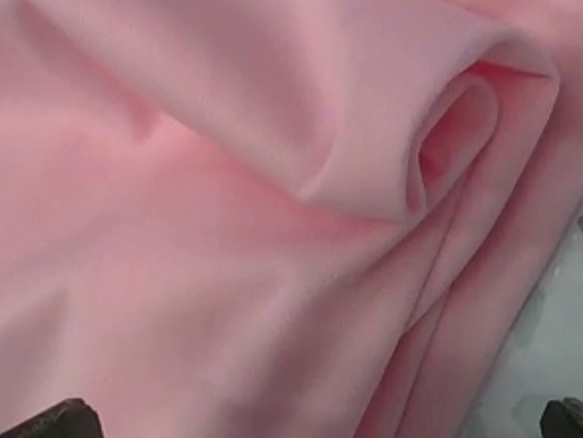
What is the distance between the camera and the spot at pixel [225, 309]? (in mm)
167 millimeters
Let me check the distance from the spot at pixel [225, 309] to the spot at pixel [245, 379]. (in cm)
1.5 centimeters
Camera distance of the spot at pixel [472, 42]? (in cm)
14.3 centimeters
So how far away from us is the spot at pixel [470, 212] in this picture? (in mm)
163 millimeters
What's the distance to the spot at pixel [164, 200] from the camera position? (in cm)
19.2 centimeters
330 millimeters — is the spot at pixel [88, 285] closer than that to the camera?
yes
